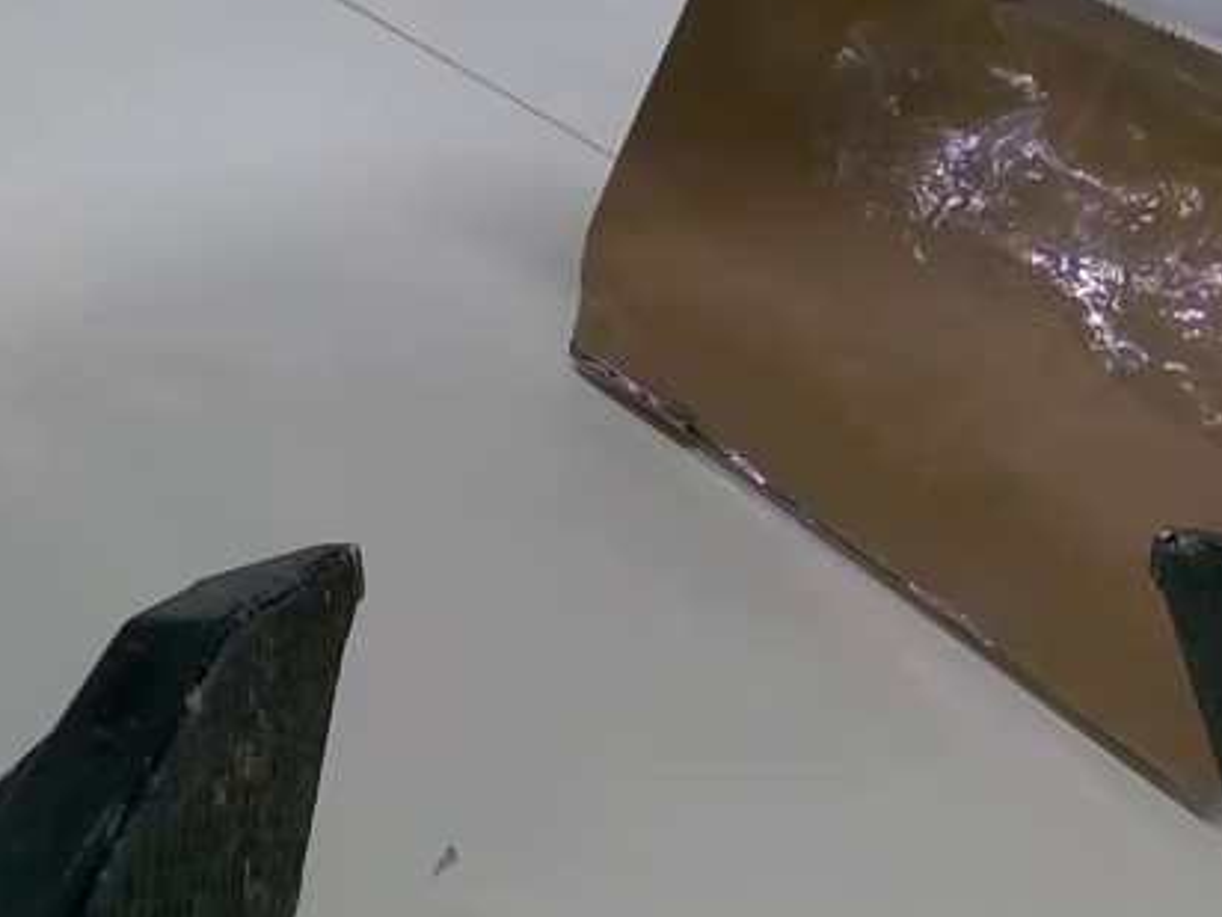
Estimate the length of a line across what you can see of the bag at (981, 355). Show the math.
Real size ~ 12.6 cm
Endpoints: (846, 546), (1200, 49)
Size in pixels = sqrt((1200 - 846)**2 + (546 - 49)**2) = 610 px
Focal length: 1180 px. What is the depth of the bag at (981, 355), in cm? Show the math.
Distance from the camera = focal length * real size / size in pixels = 1180 * 12.6 / 610 = 24.4 cm
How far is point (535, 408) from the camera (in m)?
0.316
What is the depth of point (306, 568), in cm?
9.2
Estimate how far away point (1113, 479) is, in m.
0.235
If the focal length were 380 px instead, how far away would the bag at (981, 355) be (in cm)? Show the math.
Distance from the camera = focal length * real size / size in pixels = 380 * 12.6 / 610 = 7.8 cm
